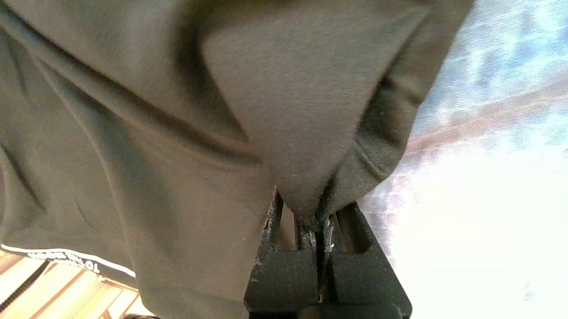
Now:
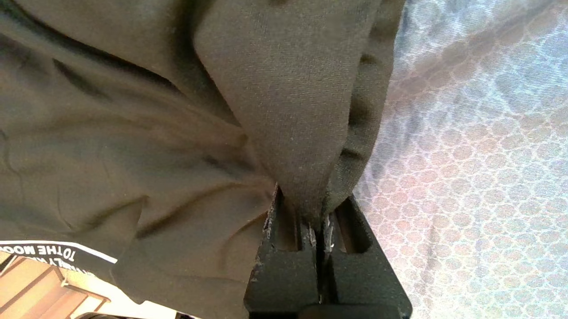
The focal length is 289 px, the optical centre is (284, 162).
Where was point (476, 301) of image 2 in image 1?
out of view
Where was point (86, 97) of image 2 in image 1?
[143, 121]
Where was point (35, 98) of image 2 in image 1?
[90, 121]
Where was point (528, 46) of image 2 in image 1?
out of view
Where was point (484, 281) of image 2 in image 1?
out of view
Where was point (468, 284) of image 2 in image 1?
out of view
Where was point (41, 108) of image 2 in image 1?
[95, 132]
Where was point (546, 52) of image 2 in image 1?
out of view
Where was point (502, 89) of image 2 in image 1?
out of view
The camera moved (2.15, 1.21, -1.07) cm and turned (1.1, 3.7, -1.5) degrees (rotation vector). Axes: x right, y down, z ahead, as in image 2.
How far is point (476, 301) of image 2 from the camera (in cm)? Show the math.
Match in image 1: out of view, so can't triangulate
Depth by eye ≈ 13.1 cm
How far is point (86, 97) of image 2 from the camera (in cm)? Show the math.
Match in image 1: (143, 121)
Lens distortion: small
Corrected for the turn = (143, 121) rotated by (-1.1, -3.7, 1.5) degrees = (121, 121)
Disparity in x = 121 - 86 = 35 px
Pixels from centre = 121 - 284 = -163 px
Depth = (focal length * move right - pixels from centre * move ahead) / disparity = (289 * 2.15 - (-163) * (-1.07)) / 35 = (621.35 - 174.41) / 35 = 446.94 / 35 = 12.8 cm
